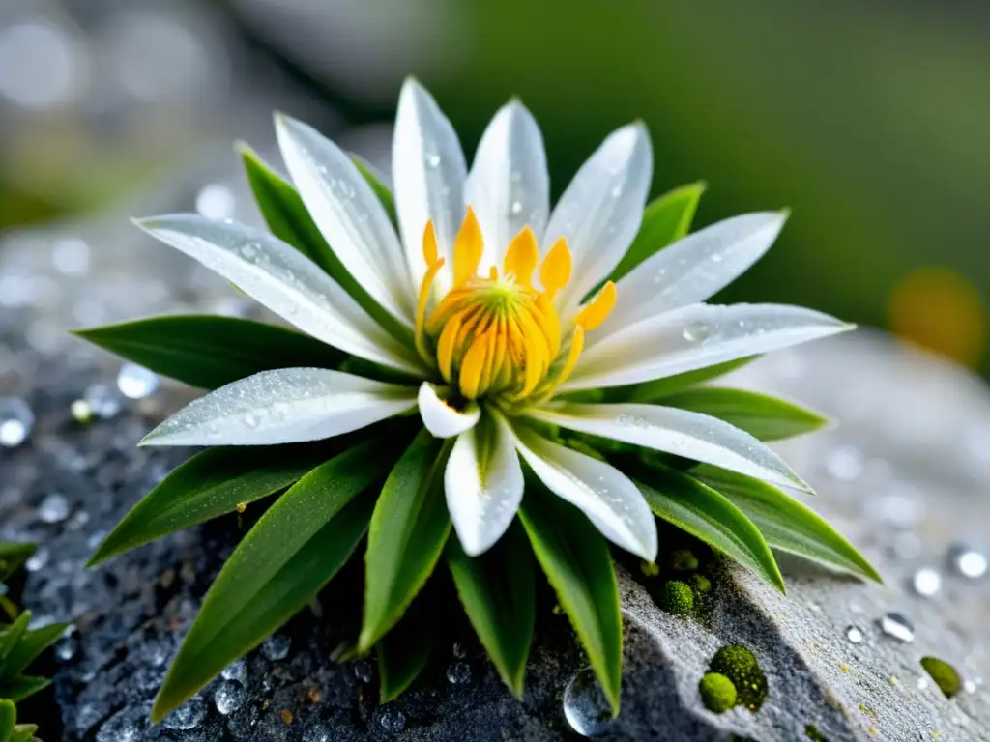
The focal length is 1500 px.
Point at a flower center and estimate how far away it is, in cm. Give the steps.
Position in the image: (501, 318)
Edge pixels: (423, 280), (578, 356)
Span in pixels = √((578 - 423)² + (356 - 280)²) = 173 px
Real span ≈ 1.3 cm
Distance from the camera = focal length · real span / span in pixels = 1500 · 1.3 / 173 = 11.3 cm
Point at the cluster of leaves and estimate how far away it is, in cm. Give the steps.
Position in the image: (411, 493)
Edge pixels: (137, 504), (868, 564)
Span in pixels = √((868 - 137)² + (564 - 504)²) = 733 px
Real span ≈ 5.1 cm
Distance from the camera = focal length · real span / span in pixels = 1500 · 5.1 / 733 = 10.4 cm
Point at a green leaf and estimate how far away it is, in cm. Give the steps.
Position in the image: (276, 568)
Edge pixels: (152, 718), (385, 442)
Span in pixels = √((385 - 152)² + (718 - 442)²) = 361 px
Real span ≈ 2.4 cm
Distance from the camera = focal length · real span / span in pixels = 1500 · 2.4 / 361 = 10.0 cm
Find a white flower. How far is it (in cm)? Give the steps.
Position in the image: (496, 318)
Edge pixels: (145, 229), (842, 328)
Span in pixels = √((842 - 145)² + (328 - 229)²) = 704 px
Real span ≈ 5.2 cm
Distance from the camera = focal length · real span / span in pixels = 1500 · 5.2 / 704 = 11.1 cm
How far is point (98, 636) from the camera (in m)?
0.117
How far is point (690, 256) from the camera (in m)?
0.115
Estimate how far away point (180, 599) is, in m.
0.118
